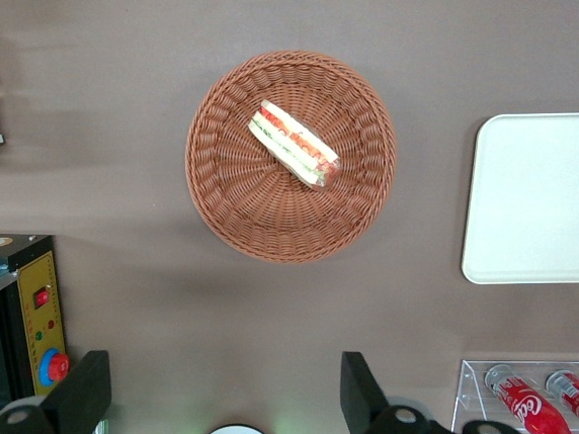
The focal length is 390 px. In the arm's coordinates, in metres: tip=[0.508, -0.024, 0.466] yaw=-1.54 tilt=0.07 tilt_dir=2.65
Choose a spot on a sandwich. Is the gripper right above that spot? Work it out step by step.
Sandwich: pixel (294, 144)
Spot straight below the gripper: (258, 199)
Gap right in the image: about 0.049 m
Gap up in the image: about 0.083 m
Image right, in the arm's axes = (cos(yaw), sin(yaw)) = (cos(-1.54), sin(-1.54)) = (0.031, -1.000)
Image up, in the arm's axes = (-sin(yaw), cos(yaw)) = (1.000, 0.031)
Move = gap right * image right + gap up * image up = 0.049 * (0.031, -1.000) + 0.083 * (1.000, 0.031) = (0.085, -0.046) m
New position = tip + move = (0.508, -0.024) + (0.085, -0.046) = (0.593, -0.070) m
Distance to move = sqrt(0.085^2 + (-0.046)^2) = 0.097 m
Lined up (within 0.02 m)? 0.097 >= 0.02, so no
